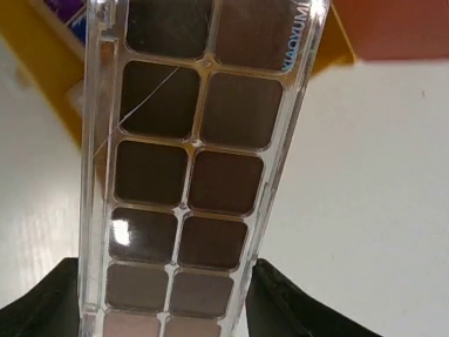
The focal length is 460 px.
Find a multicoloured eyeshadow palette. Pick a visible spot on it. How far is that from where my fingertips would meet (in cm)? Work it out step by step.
Where the fingertips would meet: pixel (165, 272), depth ≈ 14.9 cm
Multicoloured eyeshadow palette: pixel (203, 44), depth ≈ 10.5 cm
Ahead = object depth - fingertip depth = 10.5 - 14.9 = -4.4 cm
Right of the fingertips ≈ 0.9 cm
Down from the fingertips ≈ -5.8 cm
Distance = sqrt(ahead^2 + right^2 + down^2) = sqrt((-4.4)^2 + 0.9^2 + (-5.8)^2) = 7.3 cm
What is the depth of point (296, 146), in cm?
34.6
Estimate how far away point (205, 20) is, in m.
0.102
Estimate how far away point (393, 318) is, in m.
0.418
